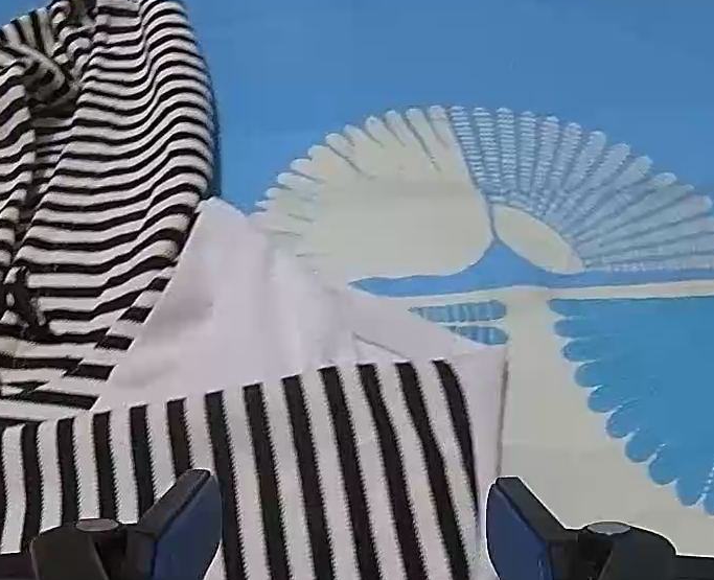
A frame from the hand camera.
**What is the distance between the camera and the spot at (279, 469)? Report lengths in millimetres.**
Around 302 millimetres.

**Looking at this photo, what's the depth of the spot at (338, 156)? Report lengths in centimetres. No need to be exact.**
46 centimetres, roughly.

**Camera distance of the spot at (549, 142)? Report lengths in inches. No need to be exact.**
That's 18 inches.

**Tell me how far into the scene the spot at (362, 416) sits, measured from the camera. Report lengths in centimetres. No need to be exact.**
Looks like 31 centimetres.

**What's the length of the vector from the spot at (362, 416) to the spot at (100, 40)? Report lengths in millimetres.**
Somewhere around 358 millimetres.

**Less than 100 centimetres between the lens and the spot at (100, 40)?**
Yes

